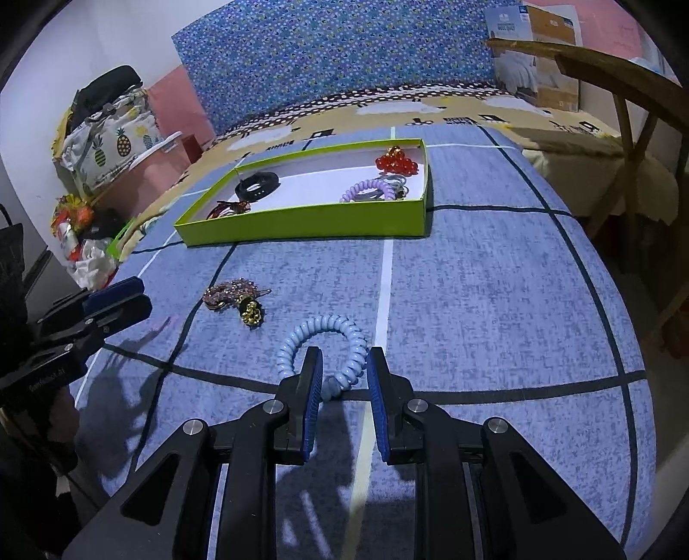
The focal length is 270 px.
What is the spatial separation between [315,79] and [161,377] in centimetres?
149.5

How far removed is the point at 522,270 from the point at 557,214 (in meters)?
0.10

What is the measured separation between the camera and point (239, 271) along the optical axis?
0.22 metres

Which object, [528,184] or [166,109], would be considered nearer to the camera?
[528,184]

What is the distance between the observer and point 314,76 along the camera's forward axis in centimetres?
106.3

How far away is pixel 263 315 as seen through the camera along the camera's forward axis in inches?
7.20

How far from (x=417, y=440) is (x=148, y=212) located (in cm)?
94.8

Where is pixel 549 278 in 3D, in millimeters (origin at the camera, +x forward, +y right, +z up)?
(143, 144, 8)

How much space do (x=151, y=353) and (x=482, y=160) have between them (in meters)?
0.41

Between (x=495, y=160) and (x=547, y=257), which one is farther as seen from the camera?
(x=495, y=160)

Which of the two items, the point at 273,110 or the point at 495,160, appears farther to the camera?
the point at 273,110

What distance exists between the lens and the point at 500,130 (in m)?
0.51

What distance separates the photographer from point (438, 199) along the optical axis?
8.97 inches

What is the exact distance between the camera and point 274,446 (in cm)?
6.5

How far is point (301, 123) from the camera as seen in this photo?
0.90 m

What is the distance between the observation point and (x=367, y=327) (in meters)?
0.16

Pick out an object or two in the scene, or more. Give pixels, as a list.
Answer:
- pale blue coil bracelet [327,332]

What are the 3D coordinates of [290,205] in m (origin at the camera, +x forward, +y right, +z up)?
(0.281, -0.058, 0.093)
